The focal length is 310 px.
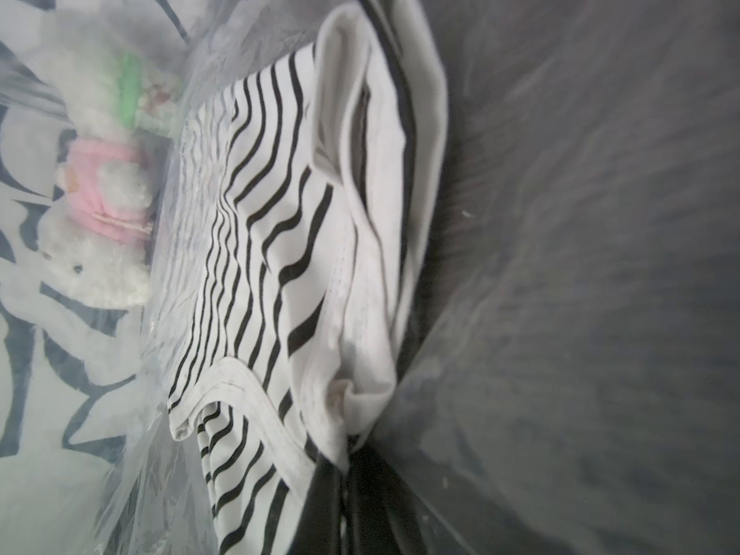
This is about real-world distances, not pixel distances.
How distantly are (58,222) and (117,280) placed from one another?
0.086 metres

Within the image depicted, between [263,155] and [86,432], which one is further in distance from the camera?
[86,432]

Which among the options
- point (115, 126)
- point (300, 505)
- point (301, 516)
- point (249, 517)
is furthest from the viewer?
point (115, 126)

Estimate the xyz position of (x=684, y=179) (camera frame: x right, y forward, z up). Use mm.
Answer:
(47, 49, 14)

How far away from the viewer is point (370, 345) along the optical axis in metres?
0.096

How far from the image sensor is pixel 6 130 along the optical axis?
409mm

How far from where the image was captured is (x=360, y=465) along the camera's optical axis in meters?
0.085

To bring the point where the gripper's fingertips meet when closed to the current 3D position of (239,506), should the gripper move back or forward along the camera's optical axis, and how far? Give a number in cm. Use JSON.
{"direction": "forward", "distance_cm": 5.8}

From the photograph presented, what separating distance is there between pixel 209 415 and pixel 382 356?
170mm

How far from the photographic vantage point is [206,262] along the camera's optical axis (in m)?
0.249

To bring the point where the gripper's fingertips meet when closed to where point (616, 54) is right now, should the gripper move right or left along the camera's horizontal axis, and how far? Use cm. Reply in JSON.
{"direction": "right", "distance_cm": 4.6}

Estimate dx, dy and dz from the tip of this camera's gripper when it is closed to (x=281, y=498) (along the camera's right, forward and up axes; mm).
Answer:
(-33, 33, -35)

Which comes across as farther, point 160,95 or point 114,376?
point 114,376

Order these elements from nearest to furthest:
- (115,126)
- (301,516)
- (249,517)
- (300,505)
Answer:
(301,516), (300,505), (249,517), (115,126)

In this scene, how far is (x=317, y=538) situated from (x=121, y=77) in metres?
0.419

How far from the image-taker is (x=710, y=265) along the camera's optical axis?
0.155ft

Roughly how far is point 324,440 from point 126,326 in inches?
21.53

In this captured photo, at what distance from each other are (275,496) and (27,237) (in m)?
0.546

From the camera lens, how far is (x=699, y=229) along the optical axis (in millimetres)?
48

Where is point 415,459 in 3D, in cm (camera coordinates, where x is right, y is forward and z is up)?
(1.2, 8.4, -4.5)

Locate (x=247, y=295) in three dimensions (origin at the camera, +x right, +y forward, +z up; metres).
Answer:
(-0.070, 0.172, -0.009)

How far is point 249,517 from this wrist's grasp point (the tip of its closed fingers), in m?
0.092

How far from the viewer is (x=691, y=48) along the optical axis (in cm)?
4.9

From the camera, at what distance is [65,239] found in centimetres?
33.8

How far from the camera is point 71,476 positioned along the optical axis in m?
0.424

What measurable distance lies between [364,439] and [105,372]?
0.556 metres

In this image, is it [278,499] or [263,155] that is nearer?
[278,499]
